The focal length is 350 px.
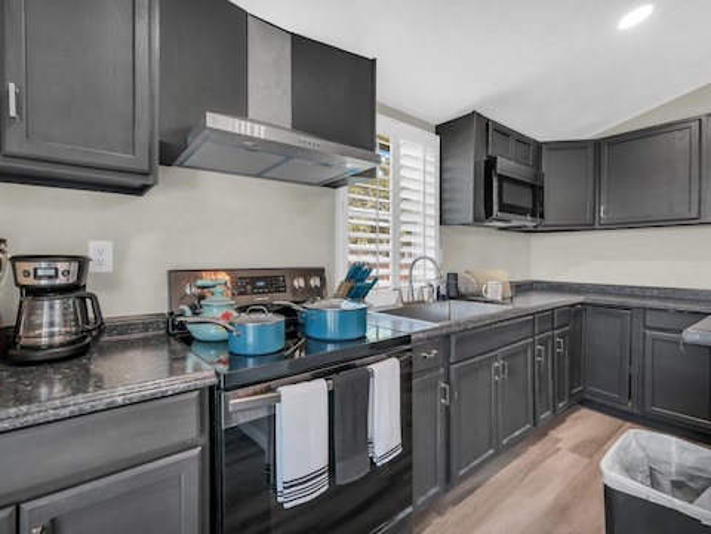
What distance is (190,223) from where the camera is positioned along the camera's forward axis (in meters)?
1.49

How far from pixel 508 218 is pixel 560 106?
978mm

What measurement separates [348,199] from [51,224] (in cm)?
142

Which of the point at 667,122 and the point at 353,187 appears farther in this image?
the point at 667,122

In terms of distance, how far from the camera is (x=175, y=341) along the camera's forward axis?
1263 mm

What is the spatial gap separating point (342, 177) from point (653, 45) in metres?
2.28

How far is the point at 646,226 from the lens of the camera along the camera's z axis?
121 inches

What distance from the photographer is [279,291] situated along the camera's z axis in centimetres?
172

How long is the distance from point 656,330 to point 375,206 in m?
2.18

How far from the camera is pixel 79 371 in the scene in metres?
0.88

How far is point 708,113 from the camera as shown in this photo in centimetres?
282

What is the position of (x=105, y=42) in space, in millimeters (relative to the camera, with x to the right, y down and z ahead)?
(-779, -697, 1001)

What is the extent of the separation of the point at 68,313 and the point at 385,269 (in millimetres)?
1688

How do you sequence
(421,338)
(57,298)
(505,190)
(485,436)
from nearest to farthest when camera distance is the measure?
(57,298) → (421,338) → (485,436) → (505,190)

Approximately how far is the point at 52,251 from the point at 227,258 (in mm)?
665

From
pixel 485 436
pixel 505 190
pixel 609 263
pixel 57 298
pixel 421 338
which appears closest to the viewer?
pixel 57 298

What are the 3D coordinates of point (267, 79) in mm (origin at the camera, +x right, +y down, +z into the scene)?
(-398, -825, 1497)

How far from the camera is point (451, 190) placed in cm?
268

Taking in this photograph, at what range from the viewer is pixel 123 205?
1.32m

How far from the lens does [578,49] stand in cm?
229

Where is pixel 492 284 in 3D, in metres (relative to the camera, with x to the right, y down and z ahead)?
(0.97, 0.12, 2.66)

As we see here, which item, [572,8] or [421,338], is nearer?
[421,338]

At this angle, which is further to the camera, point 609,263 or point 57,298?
point 609,263
